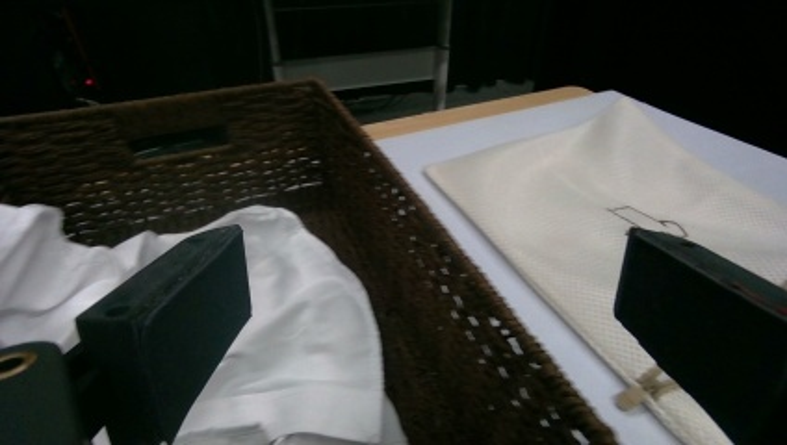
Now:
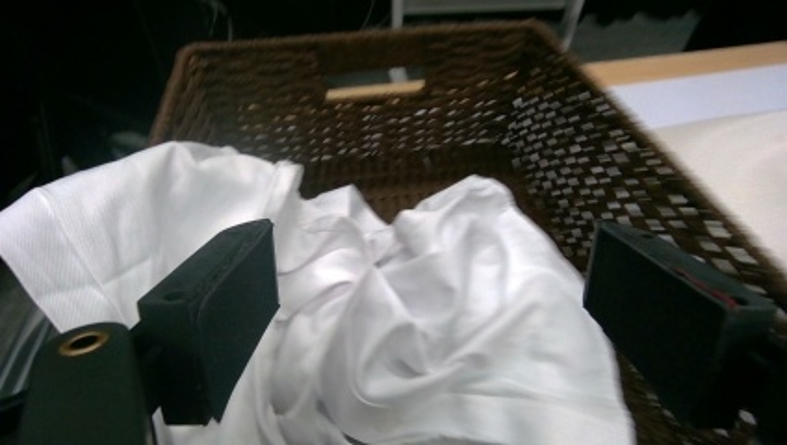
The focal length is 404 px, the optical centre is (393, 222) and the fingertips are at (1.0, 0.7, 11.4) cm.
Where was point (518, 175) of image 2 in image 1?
[336, 208]
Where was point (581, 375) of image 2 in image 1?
[348, 358]
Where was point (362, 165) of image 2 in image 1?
[190, 220]
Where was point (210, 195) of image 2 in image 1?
out of view
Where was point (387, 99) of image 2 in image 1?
[197, 156]
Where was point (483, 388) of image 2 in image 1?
[255, 387]
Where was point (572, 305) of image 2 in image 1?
[348, 300]
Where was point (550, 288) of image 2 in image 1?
[325, 289]
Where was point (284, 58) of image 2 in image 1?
[79, 127]
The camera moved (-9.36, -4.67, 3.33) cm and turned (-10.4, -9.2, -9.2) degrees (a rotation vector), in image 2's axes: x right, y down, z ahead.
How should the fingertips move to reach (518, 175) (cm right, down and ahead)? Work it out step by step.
Match in image 1: (336, 208)
Lens distortion: small
With the camera's turn undone = (336, 208) rotated by (10.4, 9.2, 9.2) degrees = (410, 130)
Shift in x = 410 - 518 = -108 px
Pixels from centre = 410 - 393 = 17 px
Depth = (focal length * move right - pixels from centre * move ahead) / shift = (404 * (-9.36) - 17 * 3.33) / (-108) = (-3781.44 - 56.61) / (-108) = -3838.05 / (-108) = 35.5 cm
Right of the camera = (x - centre x) * depth / focal length = (518 - 393) * 35.5 / 404 = 11.0 cm
Down from the camera = (y - centre y) * depth / focal length = (175 - 222) * 35.5 / 404 = -4.1 cm
From the fingertips = (right, down, depth) - fingertips = (11.0, -4.1, 35.5) - (1.0, 0.7, 11.4) = (10.0, -4.8, 24.1) cm
Between the fingers? no
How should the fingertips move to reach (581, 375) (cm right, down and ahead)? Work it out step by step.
Match in image 1: (348, 358)
Lens distortion: small
With the camera's turn undone = (348, 358) rotated by (10.4, 9.2, 9.2) degrees = (399, 276)
Shift in x = 399 - 581 = -182 px
Pixels from centre = 399 - 393 = 6 px
Depth = (focal length * move right - pixels from centre * move ahead) / shift = (404 * (-9.36) - 6 * 3.33) / (-182) = (-3781.44 - 19.98) / (-182) = -3801.42 / (-182) = 20.9 cm
Right of the camera = (x - centre x) * depth / focal length = (581 - 393) * 20.9 / 404 = 9.7 cm
Down from the camera = (y - centre y) * depth / focal length = (375 - 222) * 20.9 / 404 = 7.9 cm
From the fingertips = (right, down, depth) - fingertips = (9.7, 7.9, 20.9) - (1.0, 0.7, 11.4) = (8.7, 7.2, 9.5) cm
Between the fingers? no
